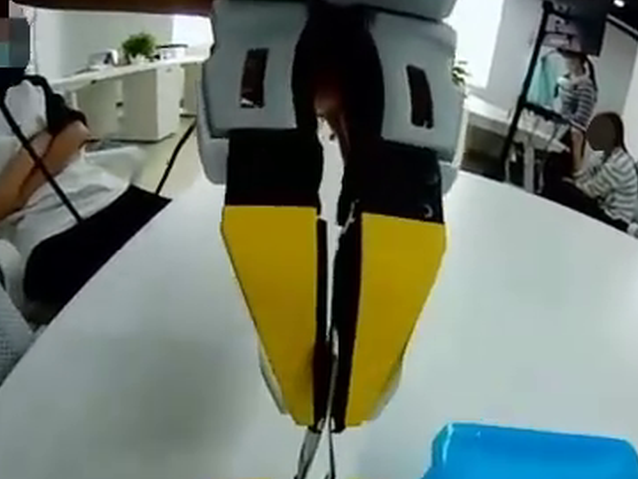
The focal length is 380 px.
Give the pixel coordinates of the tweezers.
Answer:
(311, 453)

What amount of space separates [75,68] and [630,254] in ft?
15.355

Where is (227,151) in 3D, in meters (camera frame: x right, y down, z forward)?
(-0.022, -0.022, 0.090)

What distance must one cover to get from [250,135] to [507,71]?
14.054 feet

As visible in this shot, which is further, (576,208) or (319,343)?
(576,208)

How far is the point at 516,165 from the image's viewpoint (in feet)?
6.723

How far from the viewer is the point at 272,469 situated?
152 mm

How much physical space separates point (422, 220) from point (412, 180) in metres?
0.011

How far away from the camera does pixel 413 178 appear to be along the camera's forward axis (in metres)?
0.090

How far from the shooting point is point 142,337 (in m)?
0.213

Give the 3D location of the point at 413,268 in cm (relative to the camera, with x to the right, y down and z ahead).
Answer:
(2.1, 0.6, 8.1)

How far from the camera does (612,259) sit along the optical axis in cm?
46.5

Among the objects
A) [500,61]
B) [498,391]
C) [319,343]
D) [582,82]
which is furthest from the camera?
[500,61]

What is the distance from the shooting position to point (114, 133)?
3.106 m

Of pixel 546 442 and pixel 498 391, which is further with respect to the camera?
pixel 498 391

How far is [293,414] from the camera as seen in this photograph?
7.1cm

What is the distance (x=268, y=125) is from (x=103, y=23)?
14.819 feet

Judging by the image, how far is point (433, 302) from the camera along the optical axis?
11.32 inches
